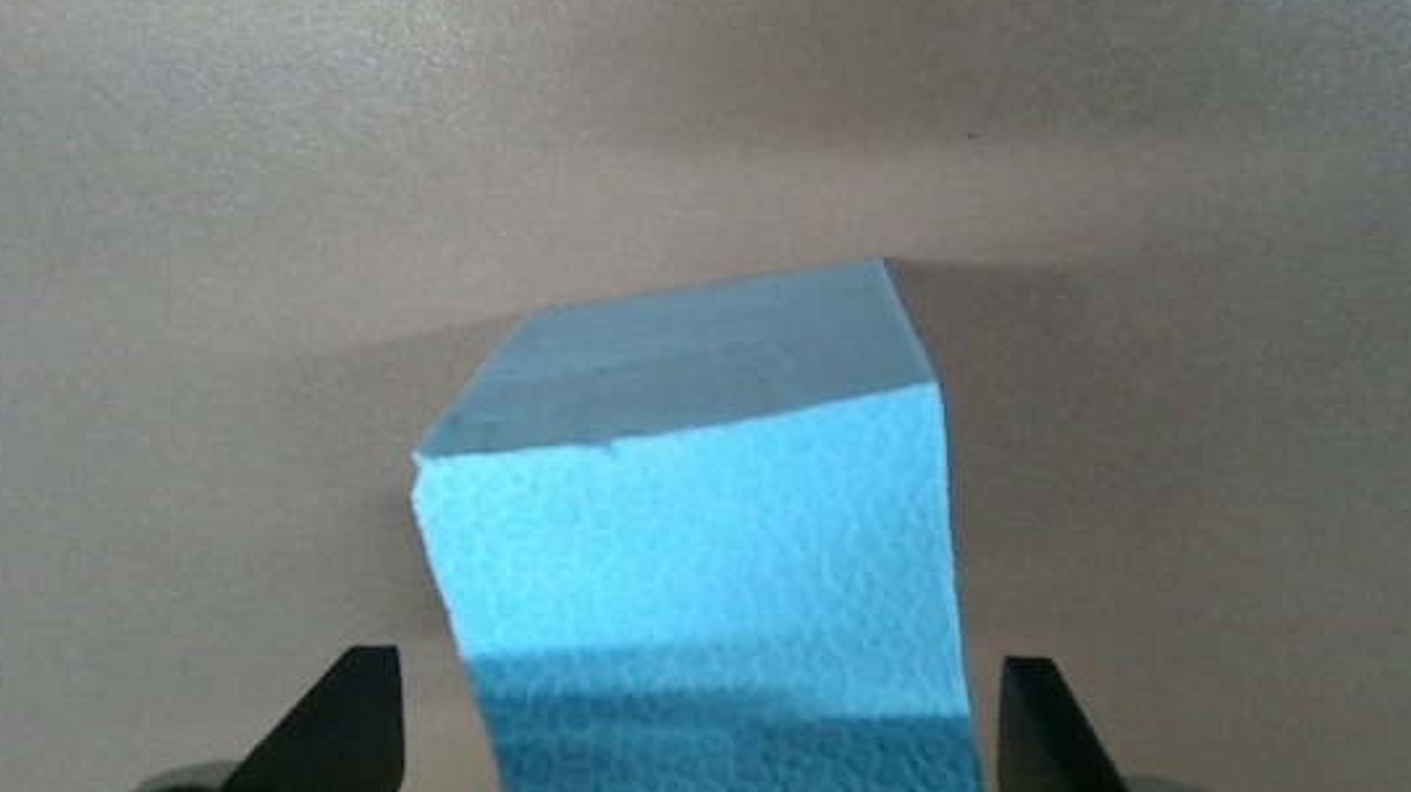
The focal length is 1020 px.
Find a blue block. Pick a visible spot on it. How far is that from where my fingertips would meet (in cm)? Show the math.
Where the fingertips would meet: at (702, 715), depth ≈ 16.4 cm
Blue block: at (709, 586), depth ≈ 10.8 cm
Forward = object depth - fingertip depth = 10.8 - 16.4 = -5.6 cm
Right of the fingertips ≈ 0.4 cm
Down from the fingertips ≈ -3.5 cm
Straight-line distance = √(forward² + right² + down²) = √((-5.6)² + 0.4² + (-3.5)²) = 6.6 cm
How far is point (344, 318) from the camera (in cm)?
16.2
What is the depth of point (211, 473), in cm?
17.0
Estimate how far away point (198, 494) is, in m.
0.171
